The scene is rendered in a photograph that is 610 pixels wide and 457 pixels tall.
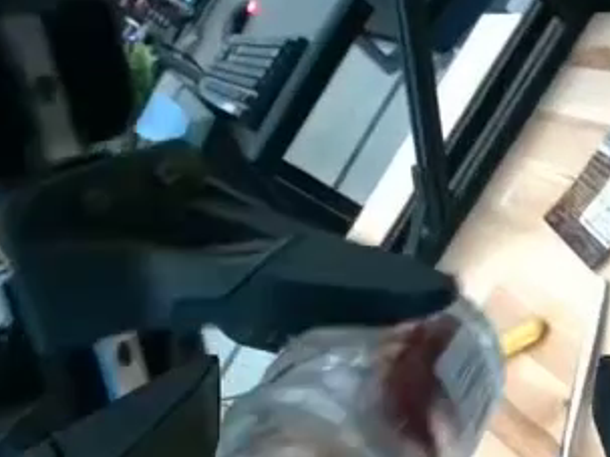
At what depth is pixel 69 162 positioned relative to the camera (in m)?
0.139

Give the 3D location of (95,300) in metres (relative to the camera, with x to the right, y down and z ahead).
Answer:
(-0.039, 0.014, 0.123)

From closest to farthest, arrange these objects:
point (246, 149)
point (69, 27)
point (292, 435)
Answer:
point (292, 435)
point (69, 27)
point (246, 149)

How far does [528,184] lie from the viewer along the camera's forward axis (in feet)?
1.747

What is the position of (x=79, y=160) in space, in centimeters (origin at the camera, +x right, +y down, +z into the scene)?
(-4.7, -1.4, 14.0)

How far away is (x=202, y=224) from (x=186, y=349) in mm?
39

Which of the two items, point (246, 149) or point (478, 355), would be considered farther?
point (246, 149)

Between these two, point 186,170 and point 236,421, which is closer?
point 236,421

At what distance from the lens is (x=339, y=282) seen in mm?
116

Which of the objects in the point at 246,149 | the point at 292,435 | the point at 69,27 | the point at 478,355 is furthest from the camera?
the point at 246,149

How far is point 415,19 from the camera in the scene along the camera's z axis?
20.65 inches

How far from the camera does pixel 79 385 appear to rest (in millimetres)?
146

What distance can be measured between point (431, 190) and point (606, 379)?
1.572ft

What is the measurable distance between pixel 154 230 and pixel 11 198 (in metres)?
0.032

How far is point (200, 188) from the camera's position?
157mm

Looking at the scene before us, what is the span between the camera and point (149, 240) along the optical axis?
0.131 metres

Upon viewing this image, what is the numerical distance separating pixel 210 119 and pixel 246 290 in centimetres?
97.2

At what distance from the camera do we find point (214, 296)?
0.121 meters

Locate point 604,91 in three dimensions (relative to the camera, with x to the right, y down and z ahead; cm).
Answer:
(23.8, -10.8, 50.7)

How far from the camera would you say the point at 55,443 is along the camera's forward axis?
7.3cm

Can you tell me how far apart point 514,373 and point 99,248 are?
38.8 cm

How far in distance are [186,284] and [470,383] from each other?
5.5cm
